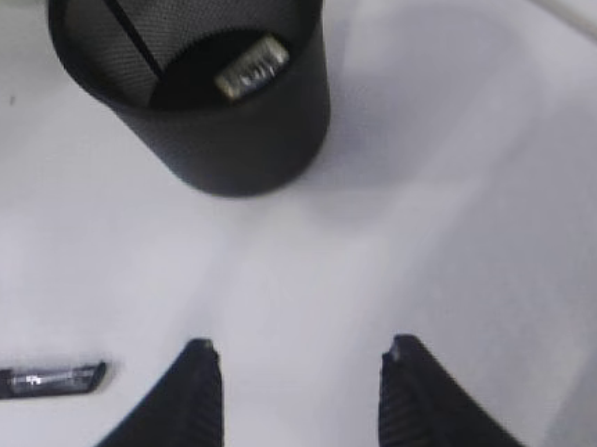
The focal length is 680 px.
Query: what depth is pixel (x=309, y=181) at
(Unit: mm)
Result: About 292 mm.
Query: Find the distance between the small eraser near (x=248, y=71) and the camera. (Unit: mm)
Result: 294 mm or so.
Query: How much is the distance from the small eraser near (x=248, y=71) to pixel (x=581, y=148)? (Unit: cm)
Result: They're about 14.4 cm apart.
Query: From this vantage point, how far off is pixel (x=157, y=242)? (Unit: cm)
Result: Somewhere near 29.2 cm.
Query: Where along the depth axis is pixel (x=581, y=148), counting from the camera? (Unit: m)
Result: That's 0.285 m.
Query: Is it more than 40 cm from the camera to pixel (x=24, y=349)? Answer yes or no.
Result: No
